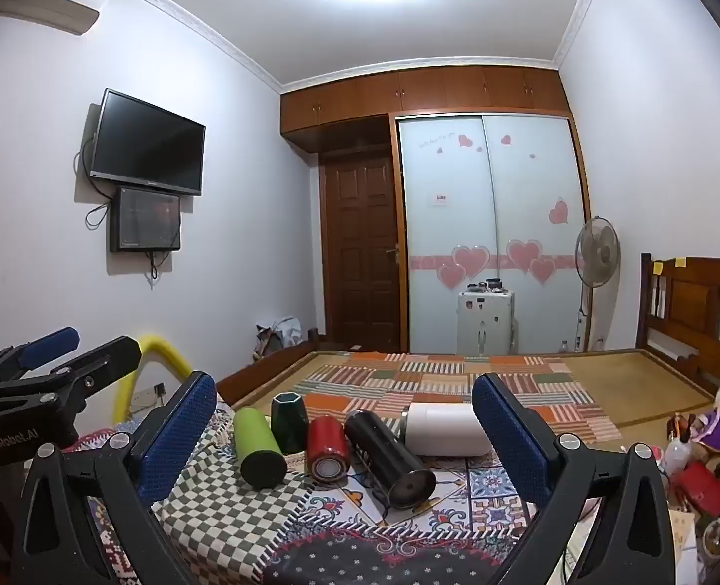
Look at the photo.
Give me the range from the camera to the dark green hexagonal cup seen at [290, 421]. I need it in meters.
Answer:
It's about 0.446 m away.
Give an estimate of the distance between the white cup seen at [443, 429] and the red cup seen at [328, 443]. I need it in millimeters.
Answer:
Somewhere around 160 mm.
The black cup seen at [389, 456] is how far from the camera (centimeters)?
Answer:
It's 33.5 cm away.
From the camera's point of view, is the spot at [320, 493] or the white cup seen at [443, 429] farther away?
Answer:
It would be the white cup seen at [443, 429].
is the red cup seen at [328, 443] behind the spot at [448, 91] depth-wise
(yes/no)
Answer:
No
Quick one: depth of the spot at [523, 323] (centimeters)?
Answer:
208.0 cm or so.
